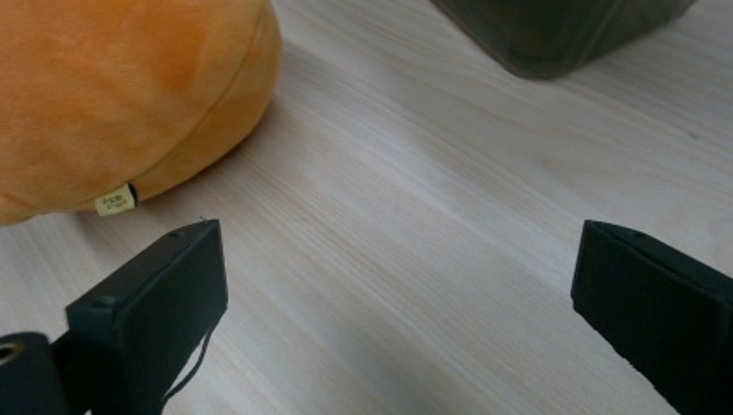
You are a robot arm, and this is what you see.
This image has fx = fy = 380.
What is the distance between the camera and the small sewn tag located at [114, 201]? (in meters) ~0.149 meters
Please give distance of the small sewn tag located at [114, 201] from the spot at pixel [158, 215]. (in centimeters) ~4.4 centimeters
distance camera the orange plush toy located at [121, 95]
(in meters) ~0.129 meters
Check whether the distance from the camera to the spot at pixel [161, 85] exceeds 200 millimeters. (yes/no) No
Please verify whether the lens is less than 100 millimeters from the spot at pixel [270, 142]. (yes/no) No
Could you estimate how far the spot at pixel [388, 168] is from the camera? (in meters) ~0.193 meters
